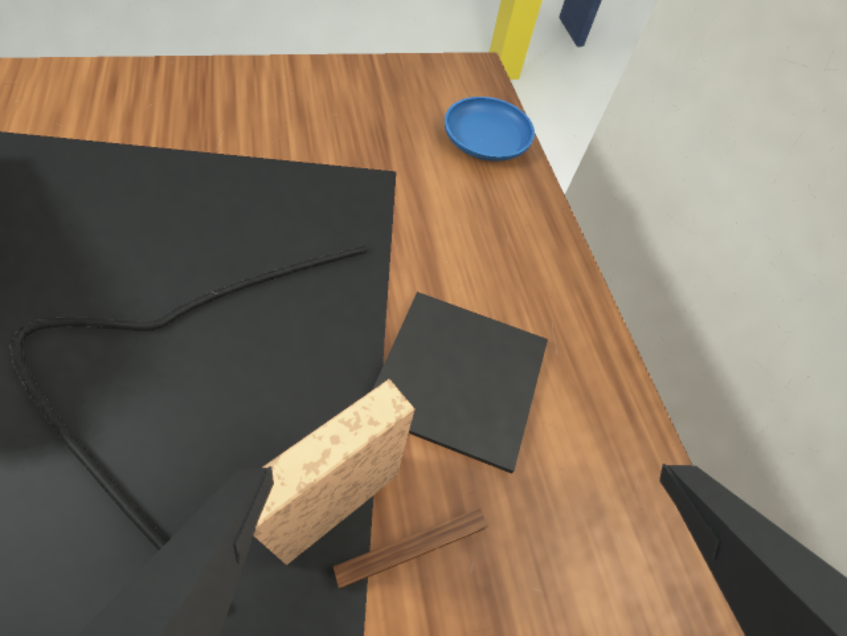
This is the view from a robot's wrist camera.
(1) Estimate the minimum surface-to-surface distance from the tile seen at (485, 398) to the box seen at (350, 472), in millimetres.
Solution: 16
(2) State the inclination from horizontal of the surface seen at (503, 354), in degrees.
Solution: 0
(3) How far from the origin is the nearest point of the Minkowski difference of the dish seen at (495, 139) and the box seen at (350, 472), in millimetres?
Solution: 224
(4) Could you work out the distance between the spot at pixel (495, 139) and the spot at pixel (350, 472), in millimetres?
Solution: 293
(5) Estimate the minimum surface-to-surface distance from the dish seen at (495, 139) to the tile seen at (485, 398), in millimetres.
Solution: 126
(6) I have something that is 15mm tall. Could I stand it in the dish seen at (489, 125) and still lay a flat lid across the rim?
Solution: no
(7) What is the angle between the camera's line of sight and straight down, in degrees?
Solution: 32
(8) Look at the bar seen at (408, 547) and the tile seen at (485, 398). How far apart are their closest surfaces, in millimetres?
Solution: 23
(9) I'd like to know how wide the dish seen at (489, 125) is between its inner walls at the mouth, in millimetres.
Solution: 65
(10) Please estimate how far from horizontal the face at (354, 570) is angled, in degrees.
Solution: 0
